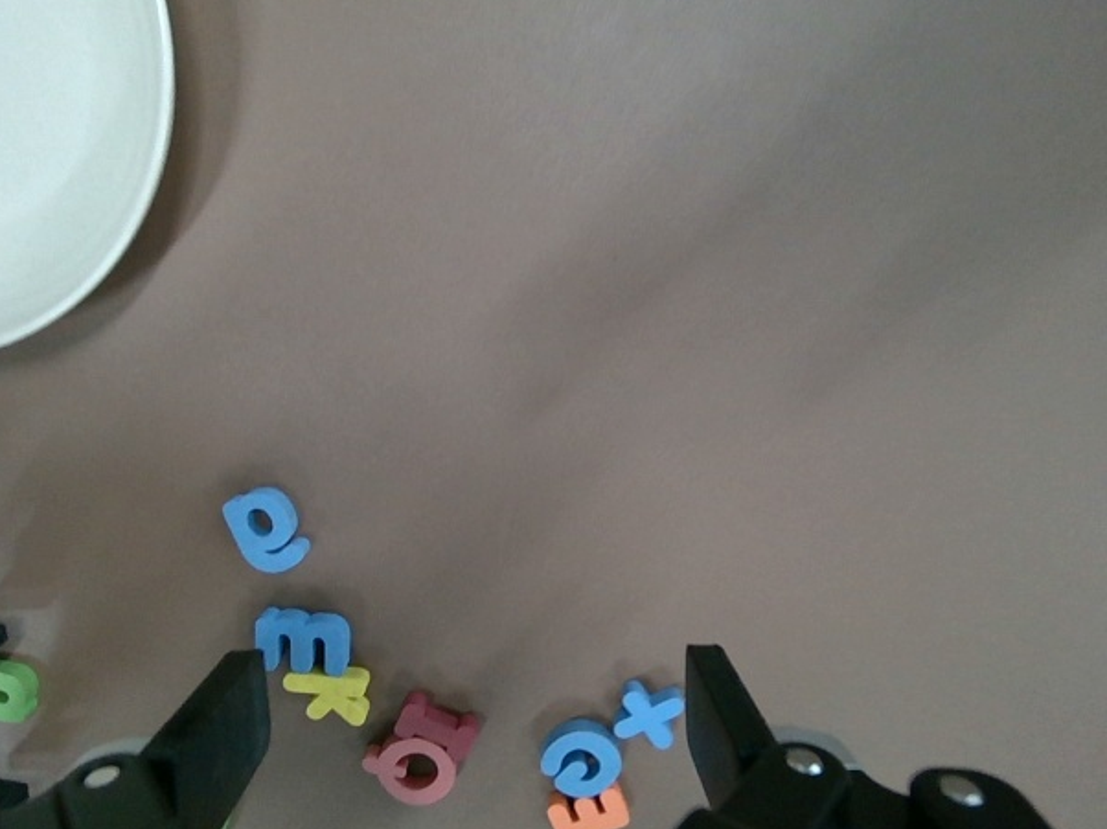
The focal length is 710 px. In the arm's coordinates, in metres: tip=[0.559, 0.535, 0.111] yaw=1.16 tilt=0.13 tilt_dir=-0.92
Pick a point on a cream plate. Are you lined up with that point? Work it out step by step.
Cream plate: pixel (50, 48)
Where the gripper would land: (509, 493)
Error right in the image: about -0.150 m
Error up in the image: about 0.159 m
Image right, in the arm's axes = (cos(yaw), sin(yaw)) = (cos(1.16), sin(1.16)) = (0.399, 0.917)
Image up, in the arm's axes = (-sin(yaw), cos(yaw)) = (-0.917, 0.399)
Move = error right * image right + error up * image up = -0.150 * (0.399, 0.917) + 0.159 * (-0.917, 0.399) = (-0.206, -0.074) m
Target = tip + move = (0.559, 0.535) + (-0.206, -0.074) = (0.353, 0.461) m
Length of the move = sqrt((-0.206)^2 + (-0.074)^2) = 0.219 m
Lined up (within 0.02 m)? 0.219 >= 0.02, so no
